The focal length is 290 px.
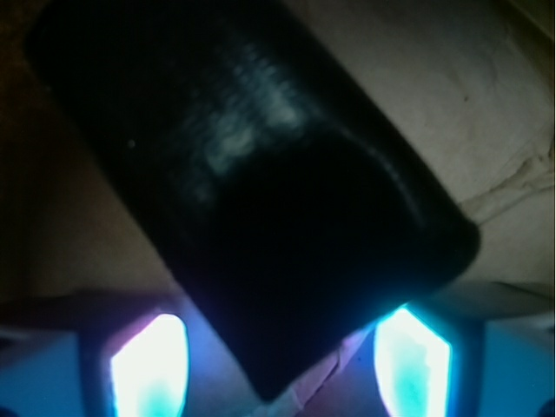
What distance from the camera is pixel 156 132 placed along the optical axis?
67 millimetres

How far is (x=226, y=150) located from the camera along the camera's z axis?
2.60 inches

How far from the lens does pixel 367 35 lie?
0.07 m

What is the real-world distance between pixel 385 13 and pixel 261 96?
3.6cm

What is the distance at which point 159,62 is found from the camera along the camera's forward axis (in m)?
0.06

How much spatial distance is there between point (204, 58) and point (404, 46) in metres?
0.05

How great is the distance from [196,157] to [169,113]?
12mm

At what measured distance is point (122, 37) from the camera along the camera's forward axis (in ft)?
0.21

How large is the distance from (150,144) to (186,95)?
14 mm

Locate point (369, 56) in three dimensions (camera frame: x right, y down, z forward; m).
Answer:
(0.025, -0.037, 0.066)

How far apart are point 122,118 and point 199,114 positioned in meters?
0.02

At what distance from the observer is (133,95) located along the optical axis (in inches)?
2.59

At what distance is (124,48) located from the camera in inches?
2.55

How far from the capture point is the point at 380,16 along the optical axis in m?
0.07

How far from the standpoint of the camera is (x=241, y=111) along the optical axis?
0.212 feet

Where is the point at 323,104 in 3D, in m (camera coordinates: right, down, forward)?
(0.013, -0.024, 0.064)

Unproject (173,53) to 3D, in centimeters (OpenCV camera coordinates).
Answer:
(-2.1, -3.7, 6.4)

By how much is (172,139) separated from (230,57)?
0.02 metres
